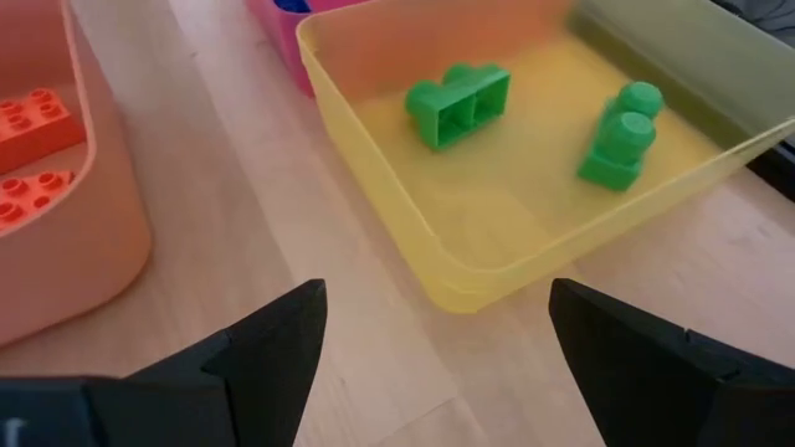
How far ahead along the tool axis is the green block at pixel 451,107 from the TCP?
Something like 172mm.
How far must the arm move sideways so the gripper is aligned with the orange block at pixel 40,128?
Roughly 220mm left for the orange block at pixel 40,128.
Is 300mm more than the distance from the fingertips to the yellow tray at pixel 490,210? Answer yes or no.
Yes
Looking at the gripper, is the green block at pixel 451,107 off to its left or its right?
Right, that's it.
What's the depth to the orange block at pixel 40,128?
232mm, roughly.
